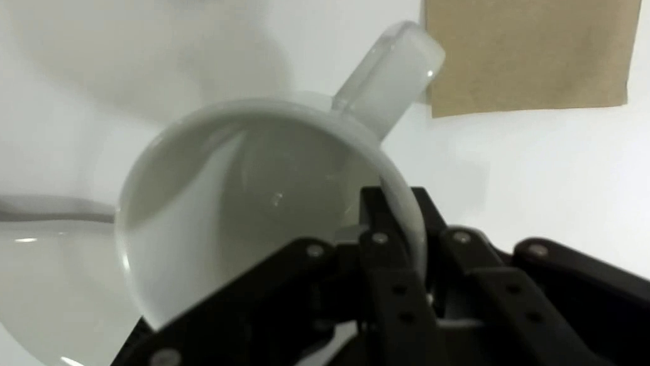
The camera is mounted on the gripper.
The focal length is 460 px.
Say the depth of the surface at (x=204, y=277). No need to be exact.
18cm.
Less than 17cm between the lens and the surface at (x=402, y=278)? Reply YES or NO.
YES.
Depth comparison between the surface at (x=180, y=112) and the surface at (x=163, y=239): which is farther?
The surface at (x=180, y=112).
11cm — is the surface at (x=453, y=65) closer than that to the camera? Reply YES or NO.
NO.
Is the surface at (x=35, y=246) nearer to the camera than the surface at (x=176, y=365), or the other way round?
The surface at (x=176, y=365).
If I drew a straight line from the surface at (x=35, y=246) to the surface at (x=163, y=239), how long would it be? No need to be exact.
17cm.
